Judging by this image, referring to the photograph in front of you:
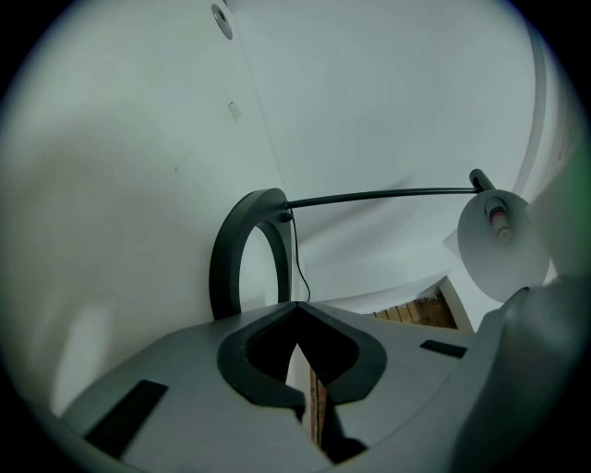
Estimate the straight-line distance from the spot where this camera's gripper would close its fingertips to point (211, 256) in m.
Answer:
0.082

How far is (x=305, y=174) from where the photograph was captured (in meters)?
0.306

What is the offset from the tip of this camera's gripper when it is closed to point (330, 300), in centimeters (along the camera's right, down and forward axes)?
(11.1, 16.7, 32.1)

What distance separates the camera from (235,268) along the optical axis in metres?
0.102

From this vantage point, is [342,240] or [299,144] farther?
[342,240]

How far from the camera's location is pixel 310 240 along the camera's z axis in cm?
43.8

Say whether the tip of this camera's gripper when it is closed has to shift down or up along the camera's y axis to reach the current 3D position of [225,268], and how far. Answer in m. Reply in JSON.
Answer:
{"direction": "up", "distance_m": 0.028}

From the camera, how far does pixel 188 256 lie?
0.218 ft

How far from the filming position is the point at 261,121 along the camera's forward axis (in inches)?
8.53

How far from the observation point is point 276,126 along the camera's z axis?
239 millimetres

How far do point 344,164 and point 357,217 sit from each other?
160 mm

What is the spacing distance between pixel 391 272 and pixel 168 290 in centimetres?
58.2

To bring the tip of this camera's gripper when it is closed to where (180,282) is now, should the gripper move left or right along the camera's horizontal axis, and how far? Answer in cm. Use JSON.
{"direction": "left", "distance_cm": 6.7}

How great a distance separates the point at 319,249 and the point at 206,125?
437mm

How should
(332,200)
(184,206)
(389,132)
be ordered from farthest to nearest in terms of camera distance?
(389,132)
(332,200)
(184,206)

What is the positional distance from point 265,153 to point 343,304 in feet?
1.685

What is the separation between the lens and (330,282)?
46.7cm

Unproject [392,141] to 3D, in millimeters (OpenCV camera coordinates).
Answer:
(224, -211, 242)

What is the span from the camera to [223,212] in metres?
0.116

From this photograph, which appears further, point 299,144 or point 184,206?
point 299,144

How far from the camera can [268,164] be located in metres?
0.231

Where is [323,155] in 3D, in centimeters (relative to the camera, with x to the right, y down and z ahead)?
(6.4, -17.2, 27.7)

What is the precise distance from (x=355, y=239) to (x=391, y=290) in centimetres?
23.4

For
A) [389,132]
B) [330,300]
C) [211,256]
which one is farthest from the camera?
[330,300]

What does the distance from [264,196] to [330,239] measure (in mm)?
333

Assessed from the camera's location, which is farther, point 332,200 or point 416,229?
point 416,229

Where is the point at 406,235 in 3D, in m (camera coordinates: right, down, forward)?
(0.413, 0.002, 0.430)
